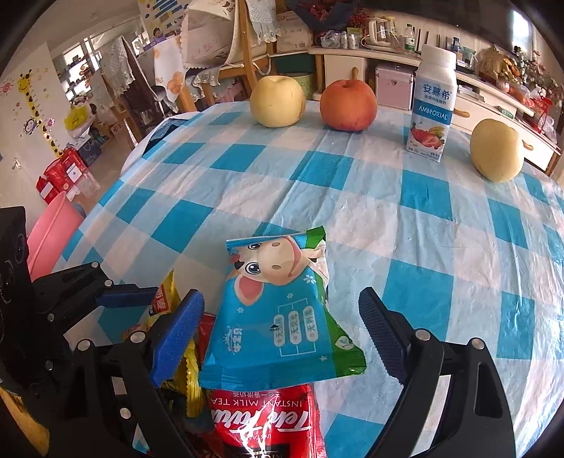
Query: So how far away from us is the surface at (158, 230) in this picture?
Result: 8 inches
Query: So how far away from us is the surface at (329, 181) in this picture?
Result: 8 inches
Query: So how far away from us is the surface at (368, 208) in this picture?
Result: 7 inches
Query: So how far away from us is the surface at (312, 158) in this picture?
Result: 9 inches
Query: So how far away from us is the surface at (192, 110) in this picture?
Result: 47 inches
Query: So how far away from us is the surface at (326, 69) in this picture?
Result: 40 inches
